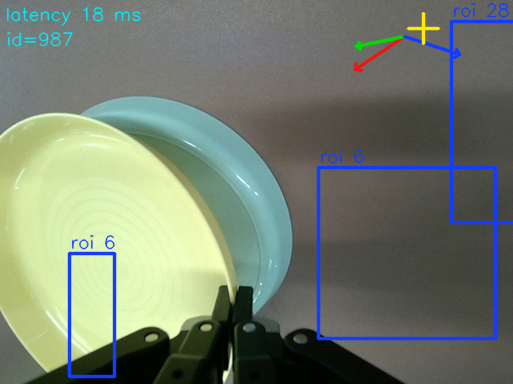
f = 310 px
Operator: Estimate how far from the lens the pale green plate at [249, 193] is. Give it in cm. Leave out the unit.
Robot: 18.0
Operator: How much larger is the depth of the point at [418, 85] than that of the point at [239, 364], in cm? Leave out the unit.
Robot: 6.7
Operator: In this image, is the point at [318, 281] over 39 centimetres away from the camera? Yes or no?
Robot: no
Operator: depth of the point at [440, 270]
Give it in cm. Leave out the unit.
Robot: 19.4
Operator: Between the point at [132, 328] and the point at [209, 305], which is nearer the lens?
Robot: point at [209, 305]
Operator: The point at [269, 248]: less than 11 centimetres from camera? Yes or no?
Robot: no
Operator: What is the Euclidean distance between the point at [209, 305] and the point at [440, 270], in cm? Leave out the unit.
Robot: 14.5
